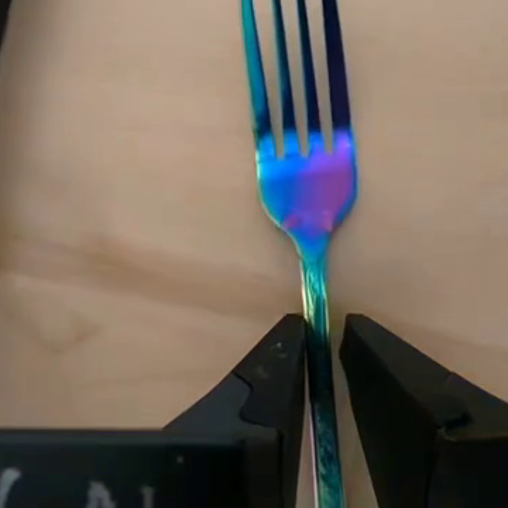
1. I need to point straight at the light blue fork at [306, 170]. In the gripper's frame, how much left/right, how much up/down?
Left by 0.004 m and up by 0.039 m.
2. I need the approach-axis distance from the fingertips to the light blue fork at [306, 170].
0.008 m.
